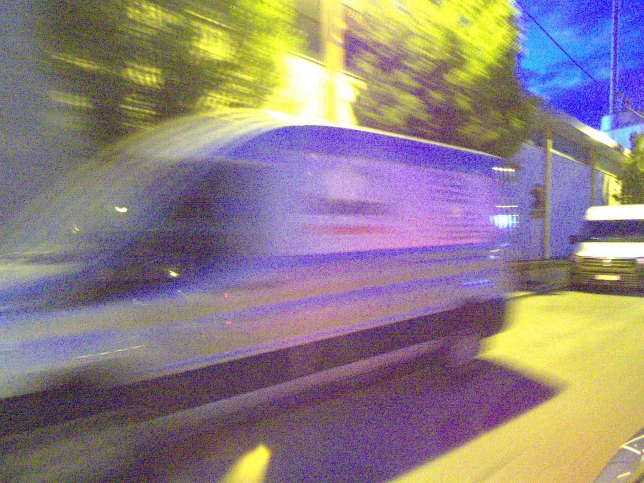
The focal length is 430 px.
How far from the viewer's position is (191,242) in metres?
2.57

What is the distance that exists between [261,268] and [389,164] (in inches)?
62.9

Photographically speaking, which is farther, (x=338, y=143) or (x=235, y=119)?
(x=338, y=143)

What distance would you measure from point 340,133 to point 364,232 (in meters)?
0.80

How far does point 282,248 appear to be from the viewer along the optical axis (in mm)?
3024

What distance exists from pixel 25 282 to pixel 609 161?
38491 mm

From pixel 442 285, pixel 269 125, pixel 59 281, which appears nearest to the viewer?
pixel 59 281

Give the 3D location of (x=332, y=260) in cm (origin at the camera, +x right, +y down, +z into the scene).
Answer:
(8, 14, 328)

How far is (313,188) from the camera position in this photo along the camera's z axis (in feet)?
10.6

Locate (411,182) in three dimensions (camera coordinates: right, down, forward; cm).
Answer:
(81, -52, 397)

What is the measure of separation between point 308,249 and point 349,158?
835 mm

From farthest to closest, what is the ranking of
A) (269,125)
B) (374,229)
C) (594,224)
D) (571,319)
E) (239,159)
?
1. (594,224)
2. (571,319)
3. (374,229)
4. (269,125)
5. (239,159)

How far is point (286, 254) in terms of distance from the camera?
3023 mm

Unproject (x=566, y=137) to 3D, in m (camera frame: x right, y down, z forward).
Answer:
(14.38, -5.88, 26.10)

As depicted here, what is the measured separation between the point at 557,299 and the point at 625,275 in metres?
2.55

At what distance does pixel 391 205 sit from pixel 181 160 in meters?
1.91

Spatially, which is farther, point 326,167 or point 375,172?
point 375,172

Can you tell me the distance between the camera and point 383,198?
369cm

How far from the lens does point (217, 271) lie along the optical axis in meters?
2.65

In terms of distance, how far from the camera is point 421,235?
4.02m

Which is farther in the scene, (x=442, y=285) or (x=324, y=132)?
(x=442, y=285)

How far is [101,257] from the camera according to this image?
219 centimetres

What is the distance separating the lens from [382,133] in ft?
12.5
